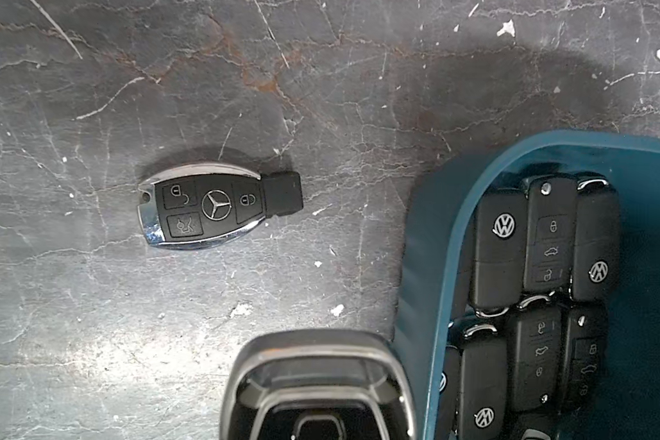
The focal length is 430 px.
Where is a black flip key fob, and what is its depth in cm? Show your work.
Pixel: (503, 205)
Endpoints: (495, 310), (502, 191)
Apparent size = √((502 − 495)² + (310 − 191)²) = 119 px
Actual size ≈ 6.2 cm
Distance = focal length × actual size / apparent size = 430 × 6.2 / 119 = 22.4 cm
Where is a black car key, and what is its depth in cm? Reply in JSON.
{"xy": [597, 226], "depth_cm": 25.0}
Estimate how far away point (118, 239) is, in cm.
19.9
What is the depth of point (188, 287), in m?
0.212
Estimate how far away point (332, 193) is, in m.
0.223
